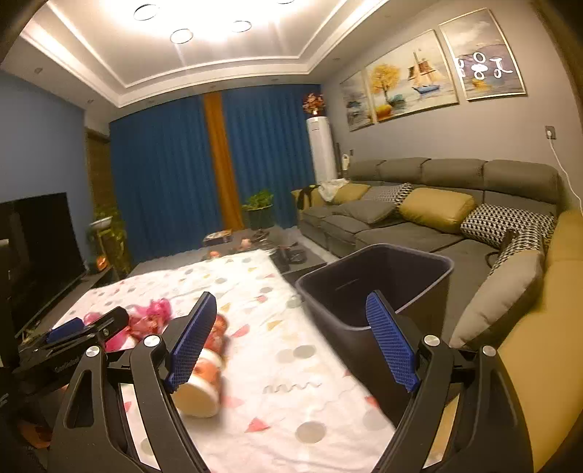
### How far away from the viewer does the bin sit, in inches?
About 16.1 in

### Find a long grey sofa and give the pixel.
(419, 233)

